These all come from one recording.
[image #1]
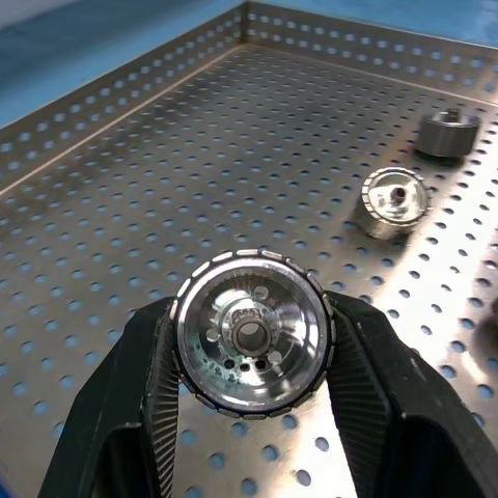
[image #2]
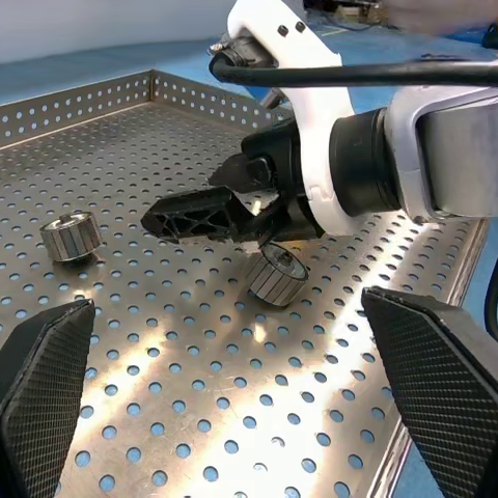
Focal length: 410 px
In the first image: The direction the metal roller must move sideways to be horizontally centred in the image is left.
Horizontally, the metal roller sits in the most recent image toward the left.
